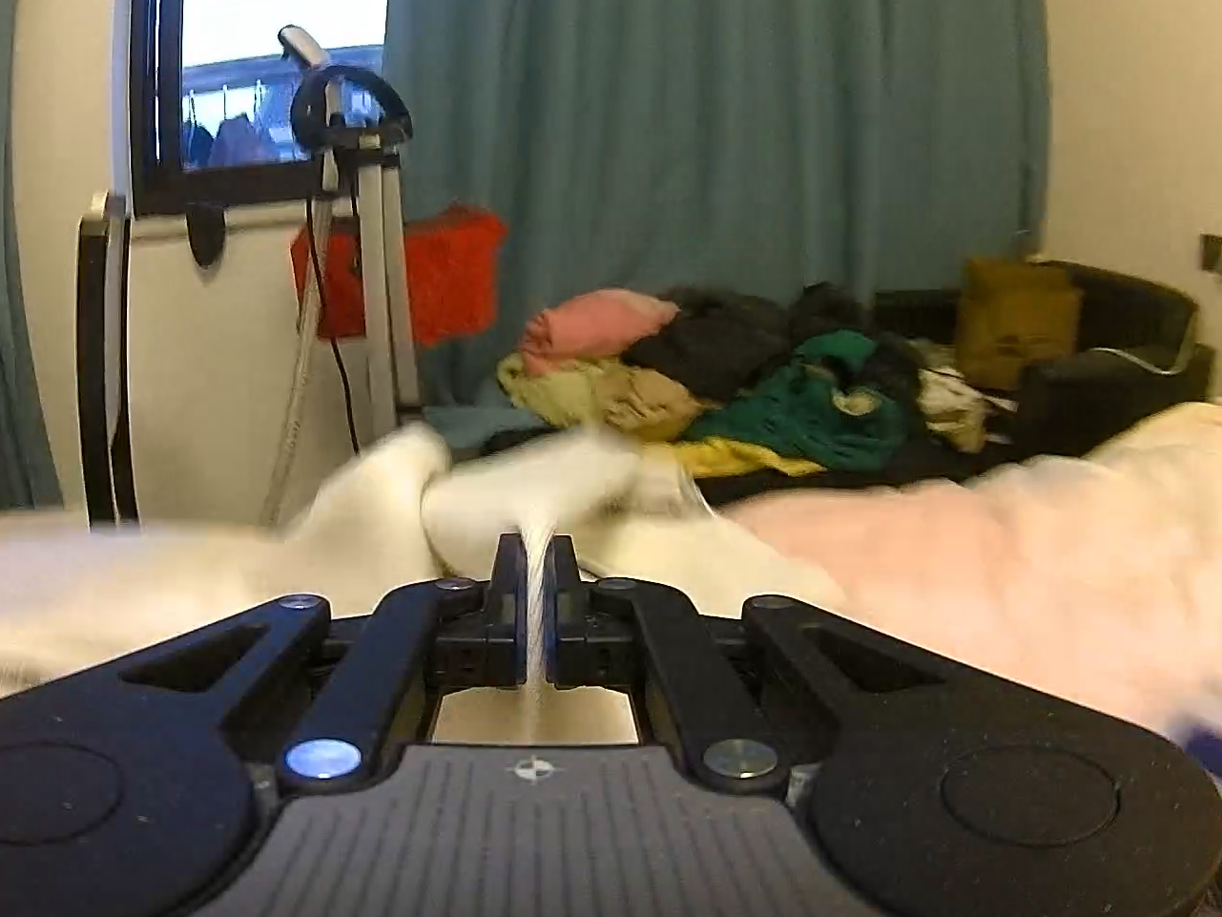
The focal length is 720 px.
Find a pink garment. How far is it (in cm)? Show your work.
Location: (594, 324)
Edge pixels: (519, 345), (675, 305)
Size in the image = √((675 − 519)² + (345 − 305)²) = 161 px
True size ≈ 33.2 cm
Distance = focal length × true size / size in the image = 720 × 33.2 / 161 = 148.5 cm
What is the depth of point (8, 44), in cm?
124.2
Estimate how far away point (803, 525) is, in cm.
54.5
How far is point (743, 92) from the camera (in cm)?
144.0
